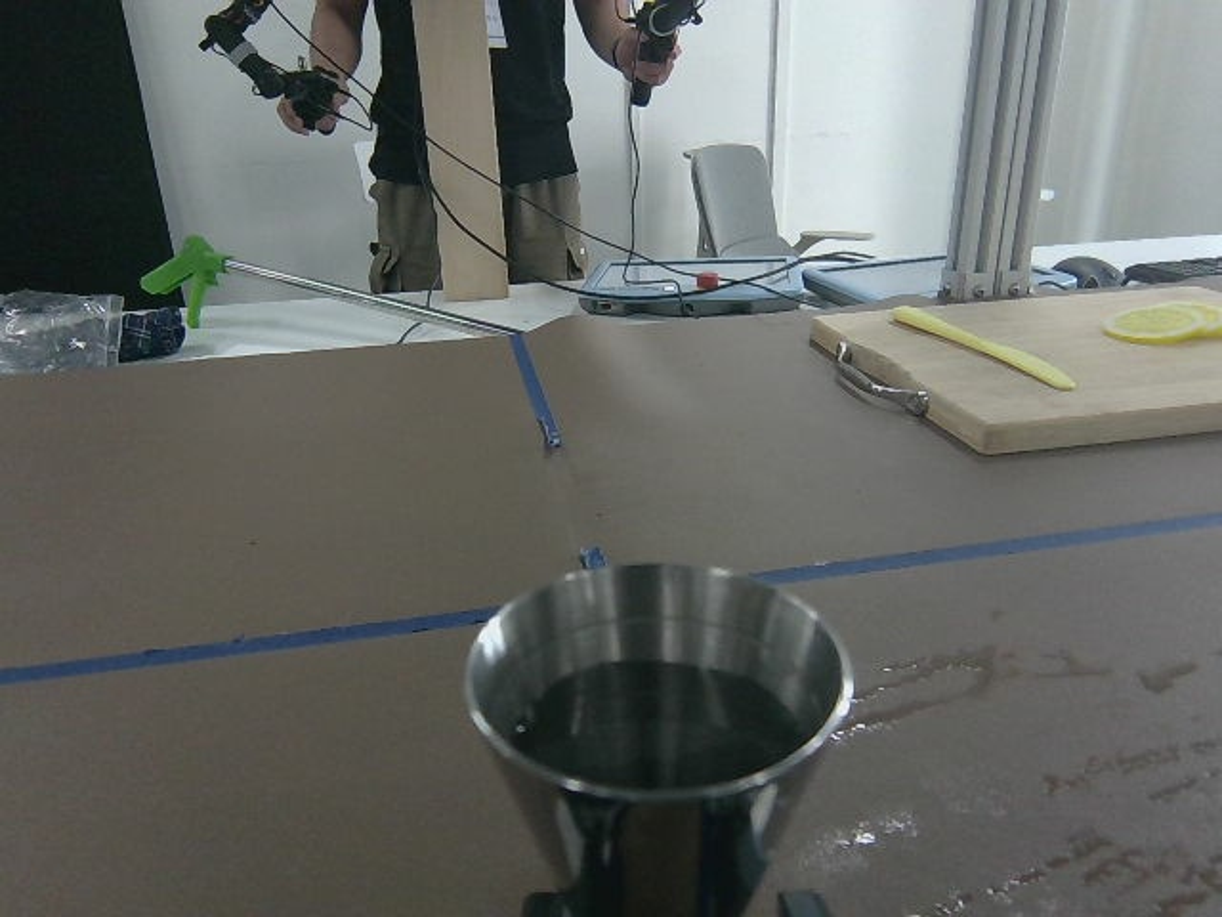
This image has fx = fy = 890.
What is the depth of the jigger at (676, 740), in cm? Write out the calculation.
Physical size: about 5.9 cm
Edge pixels: (485, 740), (827, 740)
Apparent size = 827 - 485 = 342 px
Distance = focal length * physical size / apparent size = 890 * 5.9 / 342 = 15.4 cm
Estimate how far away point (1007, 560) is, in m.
0.361
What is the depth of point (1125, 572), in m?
0.350
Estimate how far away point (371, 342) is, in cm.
109.8
